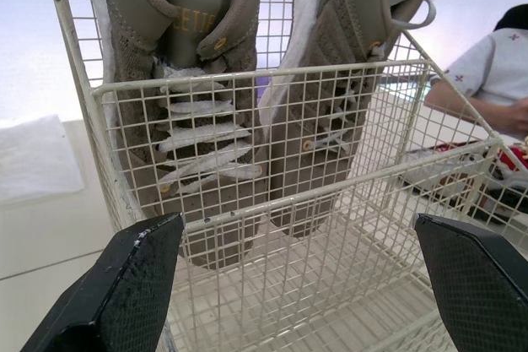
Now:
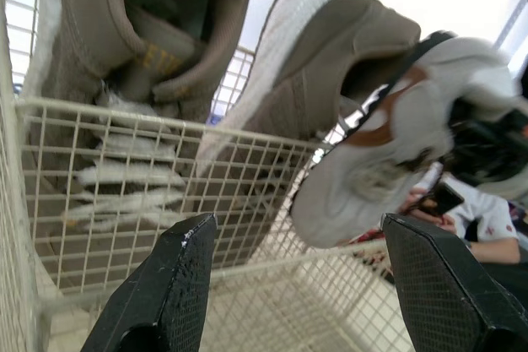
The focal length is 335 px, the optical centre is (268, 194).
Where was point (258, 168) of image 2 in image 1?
[318, 103]
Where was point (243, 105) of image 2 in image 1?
[293, 47]
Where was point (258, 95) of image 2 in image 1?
[304, 31]
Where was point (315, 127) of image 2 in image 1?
[369, 43]
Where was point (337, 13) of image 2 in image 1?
out of view
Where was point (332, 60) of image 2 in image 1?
out of view
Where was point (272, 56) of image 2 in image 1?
out of view
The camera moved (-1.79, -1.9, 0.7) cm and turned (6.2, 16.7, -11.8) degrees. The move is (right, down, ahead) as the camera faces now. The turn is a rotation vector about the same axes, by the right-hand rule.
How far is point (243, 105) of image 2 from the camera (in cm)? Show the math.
Match in image 1: (293, 47)
Lens distortion: small
Corrected for the turn = (293, 47) rotated by (-6.2, -16.7, 11.8) degrees = (221, 85)
Shift in x = 221 − 243 = -22 px
Pixels from centre = 221 − 268 = -47 px
Depth = (focal length × move right − pixels from centre × move ahead) ÷ shift = (335 × (-1.79) − (-47) × 0.7) ÷ (-22) = (-599.65 − (-32.9)) ÷ (-22) = -566.75 ÷ (-22) = 25.8 cm
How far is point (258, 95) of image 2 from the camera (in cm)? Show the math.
Match in image 1: (304, 31)
Lens distortion: small
Corrected for the turn = (304, 31) rotated by (-6.2, -16.7, 11.8) degrees = (234, 74)
Shift in x = 234 − 258 = -24 px
Pixels from centre = 234 − 268 = -34 px
Depth = (focal length × move right − pixels from centre × move ahead) ÷ shift = (335 × (-1.79) − (-34) × 0.7) ÷ (-24) = (-599.65 − (-23.8)) ÷ (-24) = -575.85 ÷ (-24) = 24.0 cm
